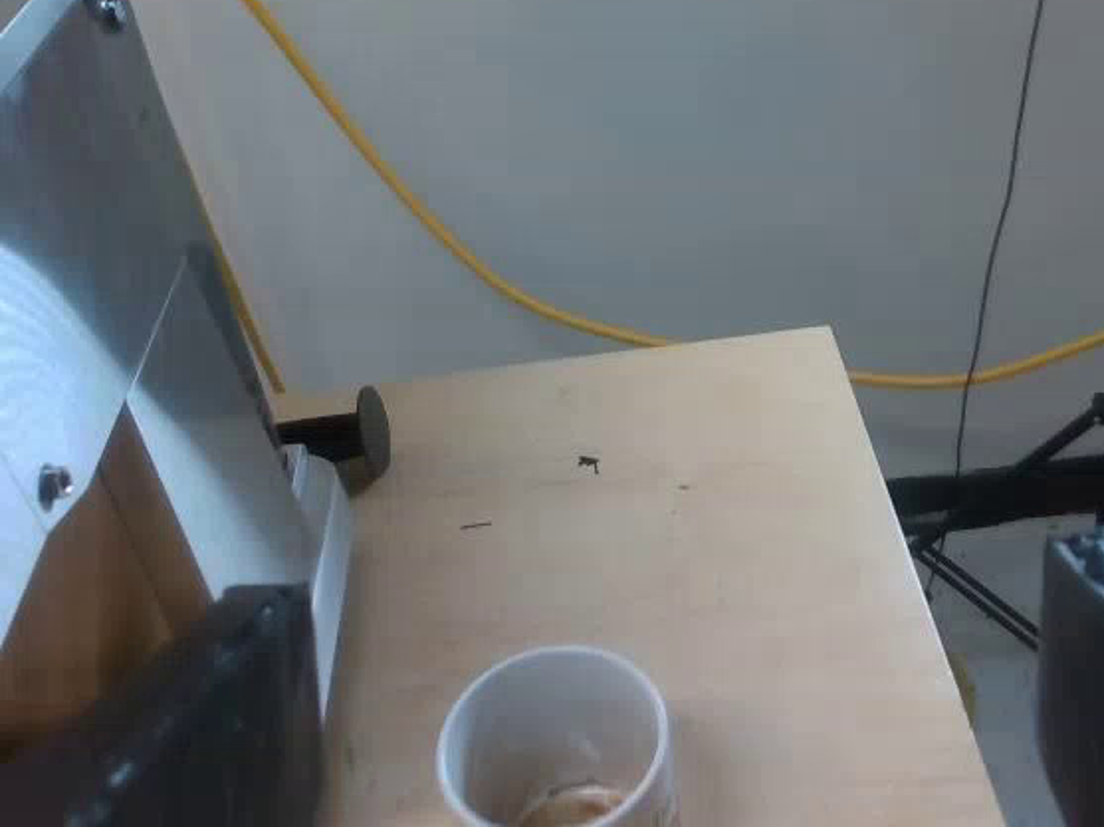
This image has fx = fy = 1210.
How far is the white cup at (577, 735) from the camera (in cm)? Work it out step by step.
Real size ≈ 8.0 cm
Edge pixels: (441, 735), (670, 735)
Size in the image = 670 − 441 = 229 px
Depth = focal length × real size ÷ size in the image = 1210 × 8.0 ÷ 229 = 42.3 cm
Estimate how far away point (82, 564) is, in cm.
38.6
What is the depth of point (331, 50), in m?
1.05
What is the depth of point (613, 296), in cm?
121.4
